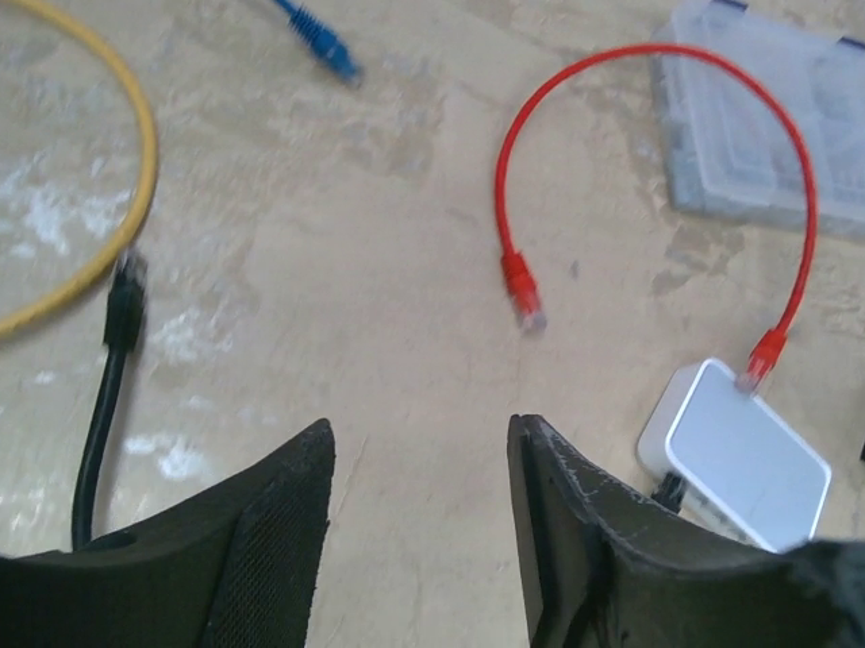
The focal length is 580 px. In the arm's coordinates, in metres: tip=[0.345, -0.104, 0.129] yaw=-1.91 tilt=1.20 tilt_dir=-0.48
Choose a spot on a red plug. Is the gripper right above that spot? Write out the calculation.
Red plug: pixel (518, 277)
Where the gripper would land: (347, 467)
Offset right in the picture ≈ 0.079 m
Offset up in the picture ≈ 0.098 m
Picture right, in the arm's axes = (cos(yaw), sin(yaw)) = (cos(-1.91), sin(-1.91)) = (-0.333, -0.943)
Picture up, in the arm's axes = (-sin(yaw), cos(yaw)) = (0.943, -0.333)
Move = offset right × picture right + offset up × picture up = 0.079 × (-0.333, -0.943) + 0.098 × (0.943, -0.333) = (0.066, -0.107) m
New position = tip + move = (0.345, -0.104) + (0.066, -0.107) = (0.411, -0.211) m
Distance to move = √(0.066² + (-0.107)²) = 0.126 m
Lined up (within 0.02 m)? 0.126 ≥ 0.02, so no
